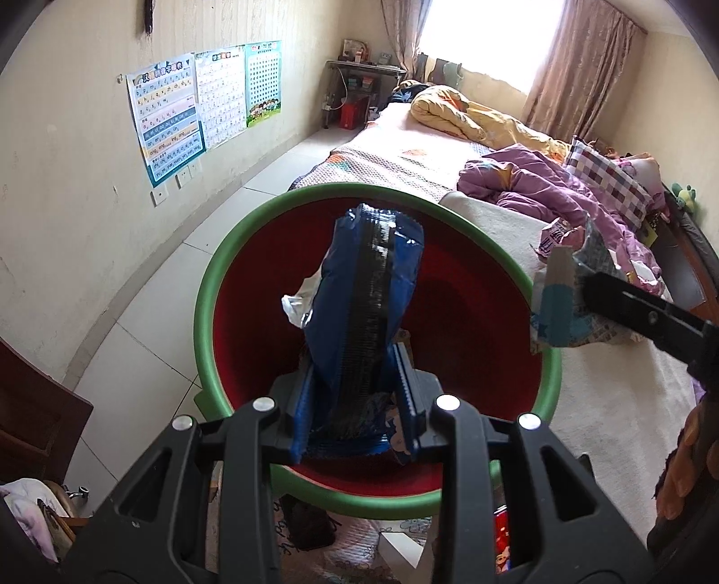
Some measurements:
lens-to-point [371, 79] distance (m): 2.225
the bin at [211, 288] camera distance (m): 0.151
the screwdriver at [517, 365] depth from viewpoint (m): not in frame
